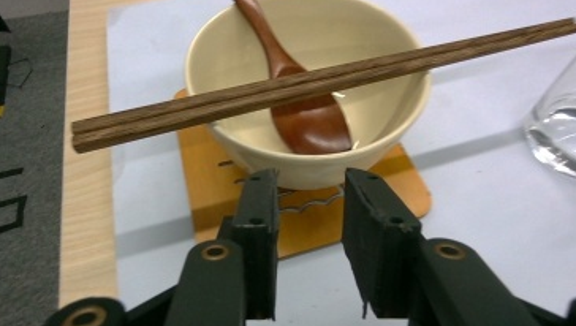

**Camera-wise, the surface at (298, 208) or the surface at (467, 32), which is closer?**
The surface at (298, 208) sits closer.

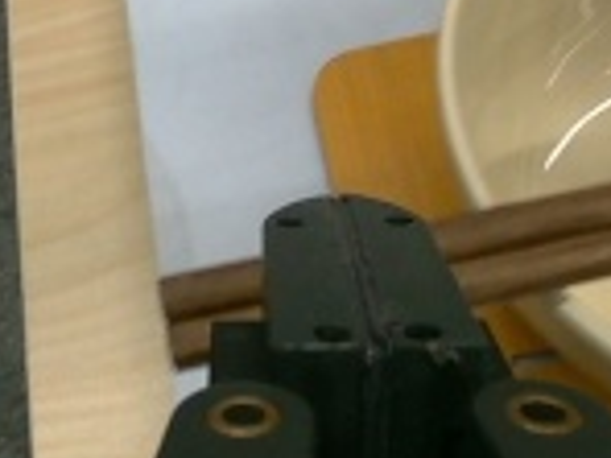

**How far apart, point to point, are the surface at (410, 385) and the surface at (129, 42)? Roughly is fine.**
212 millimetres or so.

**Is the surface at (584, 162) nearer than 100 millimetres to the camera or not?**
no

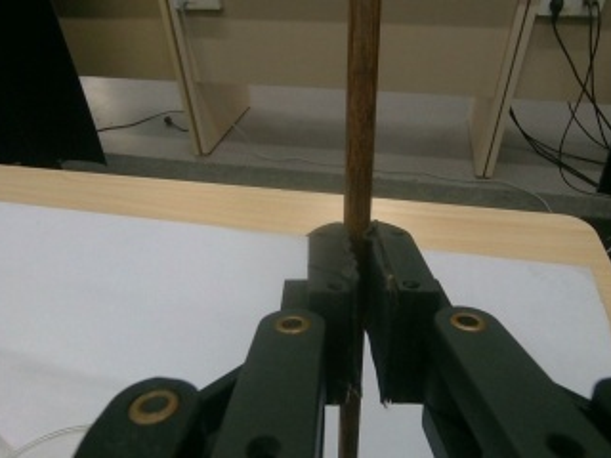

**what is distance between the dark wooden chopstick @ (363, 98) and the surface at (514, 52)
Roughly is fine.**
About 1534 millimetres, straight-line.

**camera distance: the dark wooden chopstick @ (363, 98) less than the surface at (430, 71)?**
yes

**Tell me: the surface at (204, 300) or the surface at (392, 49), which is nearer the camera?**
Closer: the surface at (204, 300)

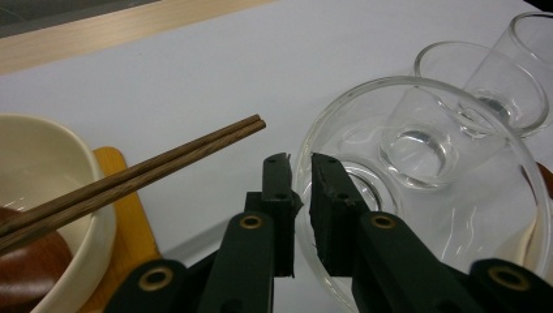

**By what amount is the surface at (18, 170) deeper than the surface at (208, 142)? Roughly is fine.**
Estimated 29 millimetres.

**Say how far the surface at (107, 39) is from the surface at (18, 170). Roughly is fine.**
Somewhere around 210 millimetres.

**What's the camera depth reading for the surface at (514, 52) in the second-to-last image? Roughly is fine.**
That's 1337 millimetres.

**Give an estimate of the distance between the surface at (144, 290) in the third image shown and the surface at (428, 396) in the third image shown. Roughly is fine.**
I get 295 millimetres.

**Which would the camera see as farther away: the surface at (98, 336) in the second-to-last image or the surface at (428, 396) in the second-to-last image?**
the surface at (98, 336) in the second-to-last image

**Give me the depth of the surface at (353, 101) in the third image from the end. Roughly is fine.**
226 millimetres.

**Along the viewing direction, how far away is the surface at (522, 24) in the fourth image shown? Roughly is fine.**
Looks like 203 millimetres.

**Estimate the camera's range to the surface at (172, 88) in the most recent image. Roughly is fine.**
It's roughly 258 millimetres from the lens.

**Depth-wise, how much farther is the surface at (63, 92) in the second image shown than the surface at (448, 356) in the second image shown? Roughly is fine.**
My estimate is 186 millimetres.

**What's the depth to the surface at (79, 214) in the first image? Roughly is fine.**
I'd estimate 223 millimetres.

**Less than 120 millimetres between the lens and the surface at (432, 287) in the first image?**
yes

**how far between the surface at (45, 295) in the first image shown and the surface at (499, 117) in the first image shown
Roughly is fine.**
I get 966 millimetres.

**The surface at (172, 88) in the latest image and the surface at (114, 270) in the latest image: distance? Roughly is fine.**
It comes to 159 millimetres.

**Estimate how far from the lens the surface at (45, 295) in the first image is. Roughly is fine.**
It's 785 millimetres away.

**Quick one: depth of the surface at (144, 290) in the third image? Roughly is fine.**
329 millimetres from the camera.

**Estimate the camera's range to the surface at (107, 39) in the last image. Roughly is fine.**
317 millimetres or so.

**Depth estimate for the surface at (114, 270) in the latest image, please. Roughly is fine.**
It's 170 millimetres away.

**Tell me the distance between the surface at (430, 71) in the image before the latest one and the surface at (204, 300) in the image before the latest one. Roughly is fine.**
1387 millimetres

